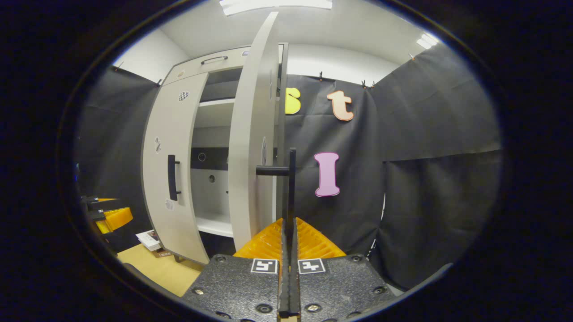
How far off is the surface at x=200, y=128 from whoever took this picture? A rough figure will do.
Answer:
27 cm
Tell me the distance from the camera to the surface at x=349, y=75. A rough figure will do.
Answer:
40 cm
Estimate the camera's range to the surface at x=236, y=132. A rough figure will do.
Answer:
10 cm
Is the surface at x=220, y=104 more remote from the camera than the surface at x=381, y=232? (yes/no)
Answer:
No
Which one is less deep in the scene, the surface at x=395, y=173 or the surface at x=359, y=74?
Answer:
The surface at x=395, y=173
